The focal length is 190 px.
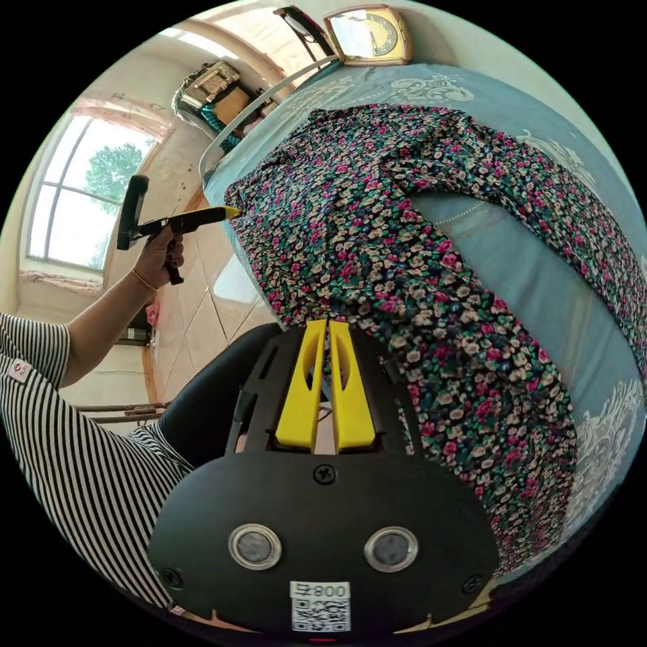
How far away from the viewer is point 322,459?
0.159 ft

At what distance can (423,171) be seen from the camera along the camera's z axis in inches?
5.43

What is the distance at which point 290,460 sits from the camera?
0.05 metres

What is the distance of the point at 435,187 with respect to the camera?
0.13 meters

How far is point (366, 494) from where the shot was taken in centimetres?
4.0

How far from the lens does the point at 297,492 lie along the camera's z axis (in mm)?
40

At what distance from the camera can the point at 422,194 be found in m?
0.14

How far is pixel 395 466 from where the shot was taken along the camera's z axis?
4.6 centimetres

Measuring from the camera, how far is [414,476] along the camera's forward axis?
43 millimetres
